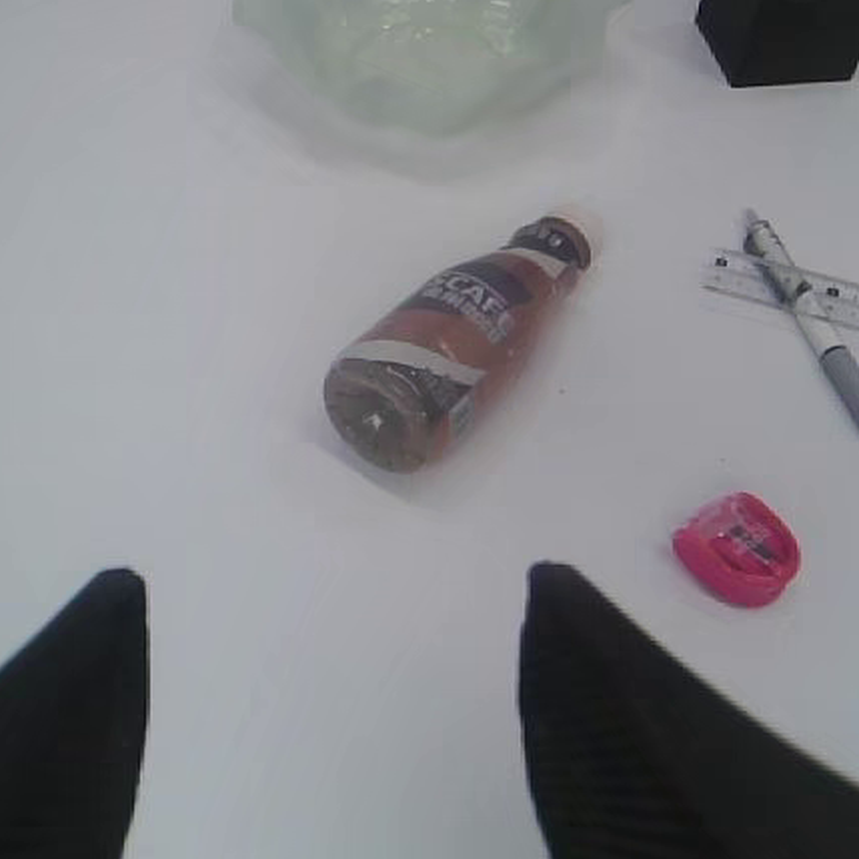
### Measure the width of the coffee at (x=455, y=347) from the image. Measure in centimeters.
5.5

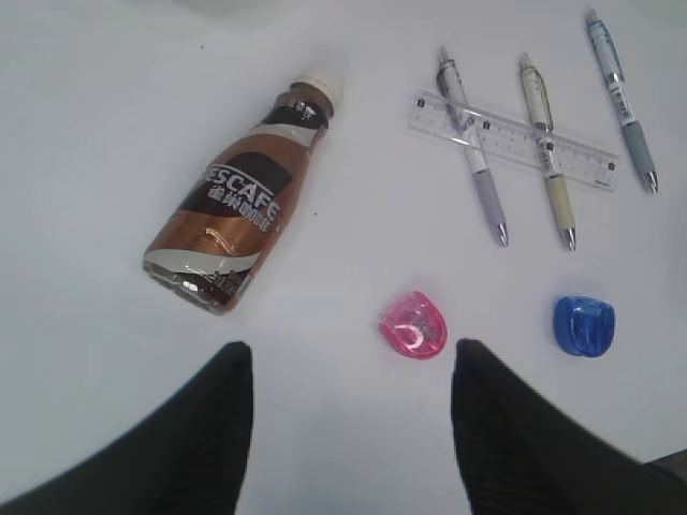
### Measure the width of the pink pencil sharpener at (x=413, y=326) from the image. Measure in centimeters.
3.8

